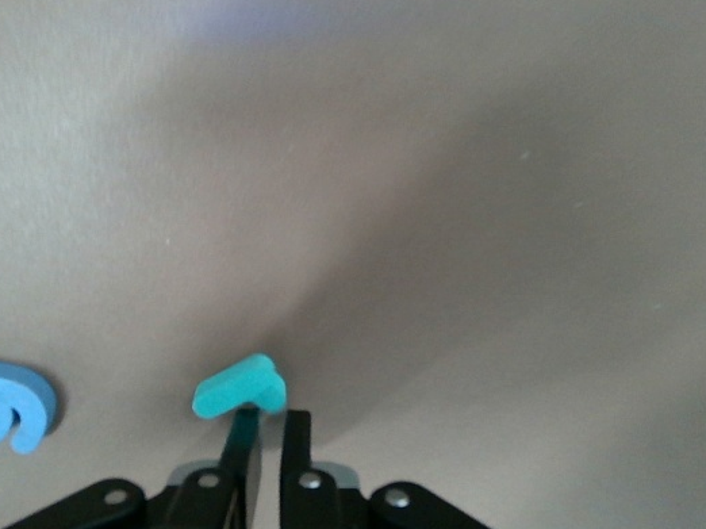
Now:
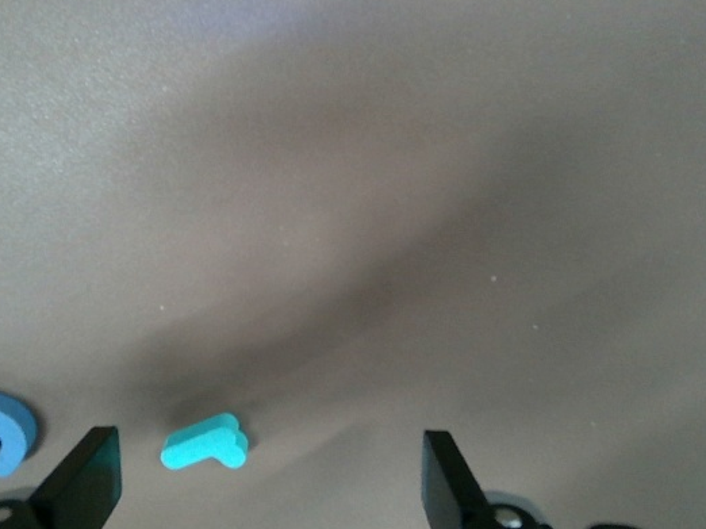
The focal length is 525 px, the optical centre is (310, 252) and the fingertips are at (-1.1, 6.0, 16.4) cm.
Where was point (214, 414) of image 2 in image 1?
[245, 356]
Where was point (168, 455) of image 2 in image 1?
[200, 403]
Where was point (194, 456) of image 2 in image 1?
[229, 402]
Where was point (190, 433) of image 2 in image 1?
[222, 377]
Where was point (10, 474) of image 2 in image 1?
[34, 449]
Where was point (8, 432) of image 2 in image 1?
[25, 403]
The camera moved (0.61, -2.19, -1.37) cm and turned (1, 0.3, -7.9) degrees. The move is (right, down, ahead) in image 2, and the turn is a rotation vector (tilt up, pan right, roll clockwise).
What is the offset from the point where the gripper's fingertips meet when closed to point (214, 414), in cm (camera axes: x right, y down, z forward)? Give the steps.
Same point in image 1: (245, 356)
Lens distortion: small
Without the rotation = (245, 356) rotated by (-1, -0.3, 7.9) degrees = (228, 355)
Parallax in y = 355 - 414 = -59 px
Pixels from centre = 355 - 252 = 103 px
Depth = (focal length * move down - pixels from centre * move ahead) / parallax = (525 * (-2.19) - 103 * (-1.37)) / (-59) = (-1149.75 - (-141.11)) / (-59) = -1008.64 / (-59) = 17.1 cm
Right of the camera = (x - centre x) * depth / focal length = (214 - 310) * 17.1 / 525 = -3.1 cm
Down from the camera = (y - centre y) * depth / focal length = (414 - 252) * 17.1 / 525 = 5.3 cm
From the fingertips = (right, down, depth) - fingertips = (-3.1, 5.3, 17.1) - (-1.1, 6.0, 16.4) = (-2.0, -0.7, 0.7) cm
Is that point where the fingertips would close? maybe
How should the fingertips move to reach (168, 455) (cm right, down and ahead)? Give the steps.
Same point in image 1: (200, 403)
Lens distortion: small
Without the rotation = (200, 403) rotated by (-1, -0.3, 7.9) degrees = (176, 396)
Parallax in y = 396 - 455 = -59 px
Pixels from centre = 396 - 252 = 144 px
Depth = (focal length * move down - pixels from centre * move ahead) / parallax = (525 * (-2.19) - 144 * (-1.37)) / (-59) = (-1149.75 - (-197.28)) / (-59) = -952.47 / (-59) = 16.1 cm
Right of the camera = (x - centre x) * depth / focal length = (168 - 310) * 16.1 / 525 = -4.4 cm
Down from the camera = (y - centre y) * depth / focal length = (455 - 252) * 16.1 / 525 = 6.2 cm
From the fingertips = (right, down, depth) - fingertips = (-4.4, 6.2, 16.1) - (-1.1, 6.0, 16.4) = (-3.3, 0.2, -0.3) cm
Is that point where the fingertips would close? maybe
